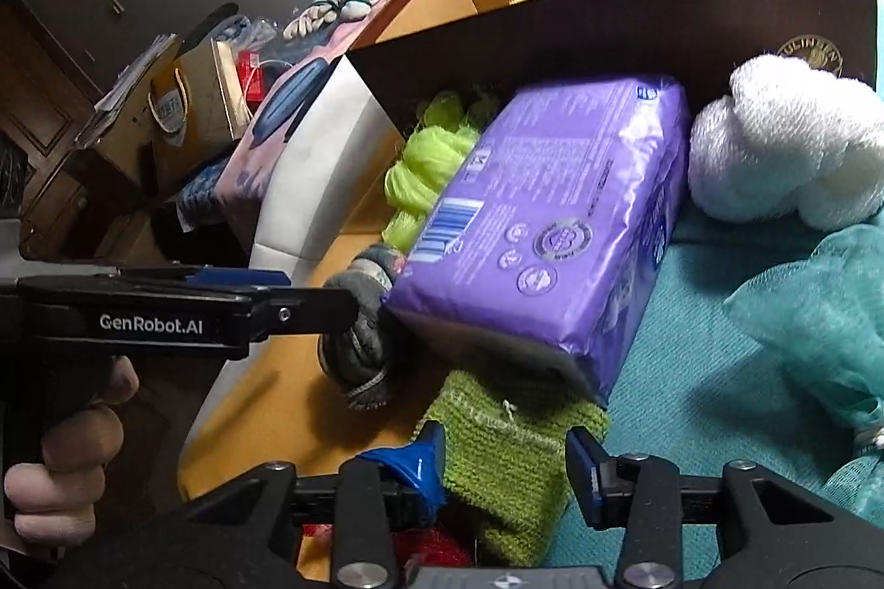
> Let me know whether the purple packet exceeds 10 inches in width.
Nope.
